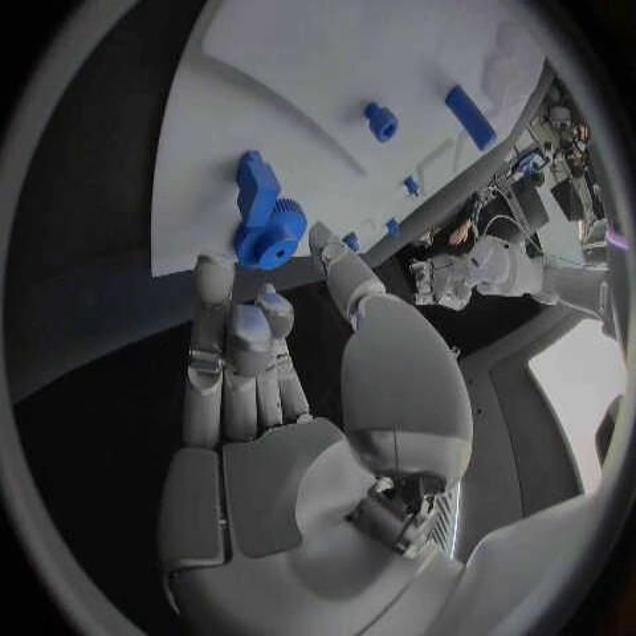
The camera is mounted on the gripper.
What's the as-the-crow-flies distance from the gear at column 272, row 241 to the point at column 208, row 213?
Around 4.4cm
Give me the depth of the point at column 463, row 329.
Around 216.1cm
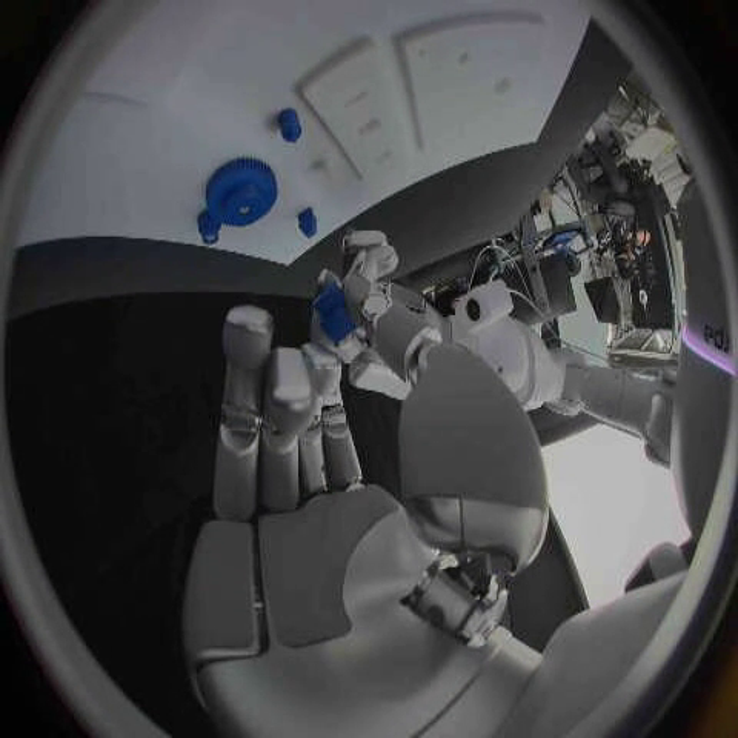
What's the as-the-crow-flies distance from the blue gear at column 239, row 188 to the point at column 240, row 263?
Around 14.0cm
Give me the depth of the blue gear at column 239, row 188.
Around 11.9cm
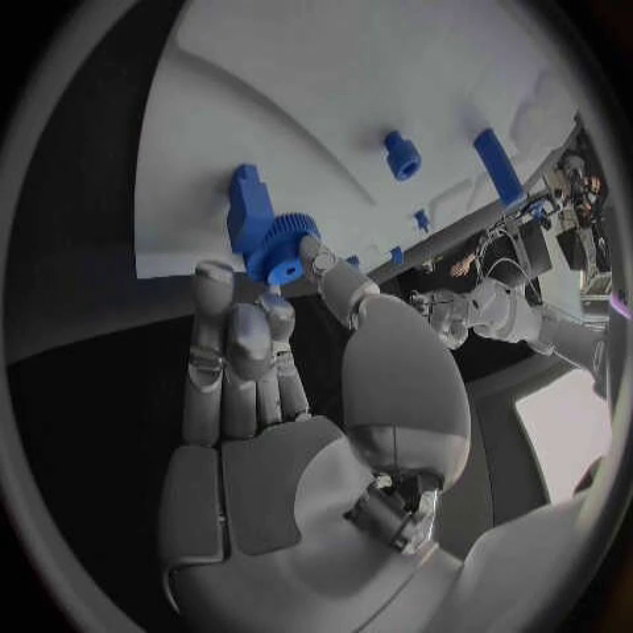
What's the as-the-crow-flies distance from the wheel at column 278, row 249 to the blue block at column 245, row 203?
Around 5.6cm
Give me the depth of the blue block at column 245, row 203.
Around 5.6cm
